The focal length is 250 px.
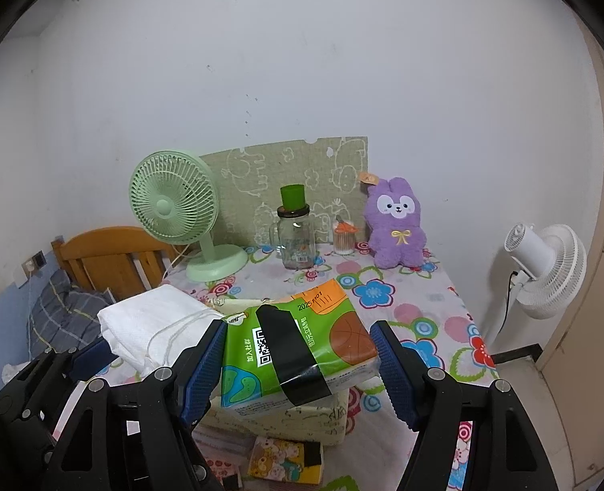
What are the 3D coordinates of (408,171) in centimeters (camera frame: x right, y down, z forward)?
(27.4, -19.3, 57.7)

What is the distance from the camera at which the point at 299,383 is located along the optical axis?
0.088 meters

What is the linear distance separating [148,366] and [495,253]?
888mm

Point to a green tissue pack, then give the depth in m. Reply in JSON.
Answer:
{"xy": [301, 338], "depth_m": 0.106}

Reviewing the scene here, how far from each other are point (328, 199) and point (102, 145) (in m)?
0.817

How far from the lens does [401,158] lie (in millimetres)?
565

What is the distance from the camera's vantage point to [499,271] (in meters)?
0.650

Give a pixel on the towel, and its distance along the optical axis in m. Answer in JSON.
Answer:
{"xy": [148, 322], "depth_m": 0.113}

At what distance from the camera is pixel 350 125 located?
0.549 m

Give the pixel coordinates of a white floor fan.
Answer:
(545, 261)

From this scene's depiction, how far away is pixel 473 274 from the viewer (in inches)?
26.31

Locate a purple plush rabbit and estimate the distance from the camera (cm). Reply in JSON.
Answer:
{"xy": [396, 223], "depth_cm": 51.5}

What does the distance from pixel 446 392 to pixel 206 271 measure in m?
0.590

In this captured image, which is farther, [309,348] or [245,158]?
[245,158]

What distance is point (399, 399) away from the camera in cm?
7.1

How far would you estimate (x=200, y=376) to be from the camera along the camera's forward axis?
0.074 metres

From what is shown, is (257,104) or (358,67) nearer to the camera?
(358,67)

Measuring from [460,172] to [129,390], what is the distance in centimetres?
73.9

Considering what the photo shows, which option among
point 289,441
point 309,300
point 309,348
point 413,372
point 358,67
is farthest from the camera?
point 358,67

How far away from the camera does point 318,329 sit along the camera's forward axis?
0.108 m

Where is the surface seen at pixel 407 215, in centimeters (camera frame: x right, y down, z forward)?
(23.7, -6.9, 51.8)

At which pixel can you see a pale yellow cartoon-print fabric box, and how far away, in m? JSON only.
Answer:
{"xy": [325, 421], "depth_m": 0.171}
